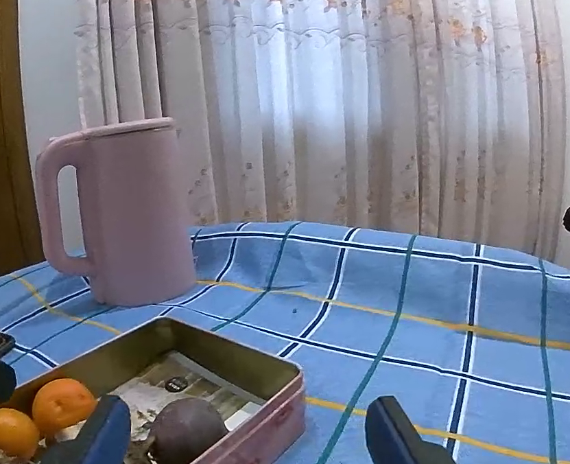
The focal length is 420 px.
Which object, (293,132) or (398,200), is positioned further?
(398,200)

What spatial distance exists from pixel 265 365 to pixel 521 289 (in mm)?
275

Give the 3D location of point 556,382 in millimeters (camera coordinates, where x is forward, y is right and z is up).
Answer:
(289, 236, -117)

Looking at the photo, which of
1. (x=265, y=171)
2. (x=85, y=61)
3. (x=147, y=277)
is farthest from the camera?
(x=265, y=171)

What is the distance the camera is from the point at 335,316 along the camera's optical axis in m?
0.425

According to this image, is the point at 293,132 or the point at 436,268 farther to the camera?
the point at 293,132

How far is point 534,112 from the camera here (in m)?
1.865

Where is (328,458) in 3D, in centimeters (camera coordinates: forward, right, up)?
(23.5, 3.0, -14.0)

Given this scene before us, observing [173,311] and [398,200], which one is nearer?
[173,311]

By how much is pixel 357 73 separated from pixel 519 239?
4.102ft

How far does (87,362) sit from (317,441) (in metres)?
0.179

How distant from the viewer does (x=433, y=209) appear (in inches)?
61.69

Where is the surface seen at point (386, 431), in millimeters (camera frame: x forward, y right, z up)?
(95, 27, -49)

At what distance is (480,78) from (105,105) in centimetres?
152.2

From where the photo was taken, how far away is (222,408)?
0.288 metres

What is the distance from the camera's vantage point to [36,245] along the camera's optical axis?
103.0cm

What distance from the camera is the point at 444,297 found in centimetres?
41.1

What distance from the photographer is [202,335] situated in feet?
1.044

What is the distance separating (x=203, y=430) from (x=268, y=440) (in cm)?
4.2

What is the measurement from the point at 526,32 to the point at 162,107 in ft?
6.166

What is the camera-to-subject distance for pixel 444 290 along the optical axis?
1.360 ft

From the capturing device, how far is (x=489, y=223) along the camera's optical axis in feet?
6.246

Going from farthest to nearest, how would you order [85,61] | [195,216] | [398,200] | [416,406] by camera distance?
[398,200] > [195,216] > [85,61] > [416,406]
